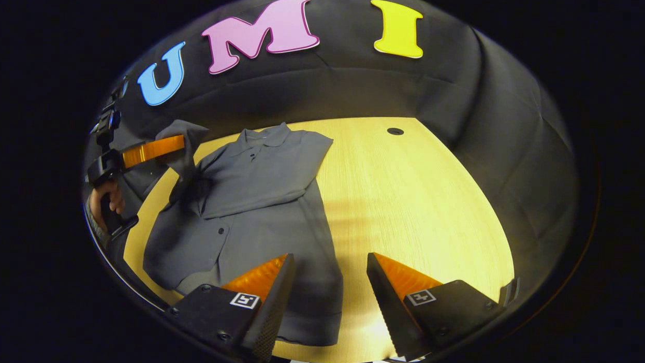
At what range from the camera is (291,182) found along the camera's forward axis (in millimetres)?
314

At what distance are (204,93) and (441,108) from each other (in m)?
0.894

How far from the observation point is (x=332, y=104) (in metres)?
0.529

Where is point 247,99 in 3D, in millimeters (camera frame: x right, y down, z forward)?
(-263, -327, 473)

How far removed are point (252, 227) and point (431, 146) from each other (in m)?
0.485

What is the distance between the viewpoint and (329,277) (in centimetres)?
18.1

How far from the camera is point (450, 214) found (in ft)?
0.718

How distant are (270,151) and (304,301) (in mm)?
423

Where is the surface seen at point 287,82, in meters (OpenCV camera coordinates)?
(-0.113, -0.362, 0.434)

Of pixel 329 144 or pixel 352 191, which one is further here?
pixel 329 144

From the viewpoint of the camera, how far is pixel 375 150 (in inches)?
15.32

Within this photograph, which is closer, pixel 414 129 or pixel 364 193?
pixel 364 193

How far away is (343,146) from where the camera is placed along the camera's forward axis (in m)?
0.423

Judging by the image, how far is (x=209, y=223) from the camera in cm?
27.5

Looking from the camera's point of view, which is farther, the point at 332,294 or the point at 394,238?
the point at 394,238

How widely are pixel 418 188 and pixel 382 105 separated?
0.415 metres

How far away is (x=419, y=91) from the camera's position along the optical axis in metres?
0.440

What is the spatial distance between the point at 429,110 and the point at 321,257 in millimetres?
683

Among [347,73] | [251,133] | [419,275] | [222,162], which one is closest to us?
[419,275]

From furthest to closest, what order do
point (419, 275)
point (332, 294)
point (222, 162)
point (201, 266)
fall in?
point (222, 162) → point (201, 266) → point (332, 294) → point (419, 275)

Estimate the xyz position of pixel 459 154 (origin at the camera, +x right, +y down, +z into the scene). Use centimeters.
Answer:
(57.0, -13.7, 50.8)

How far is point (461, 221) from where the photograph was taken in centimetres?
20.2

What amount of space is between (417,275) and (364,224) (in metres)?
0.155
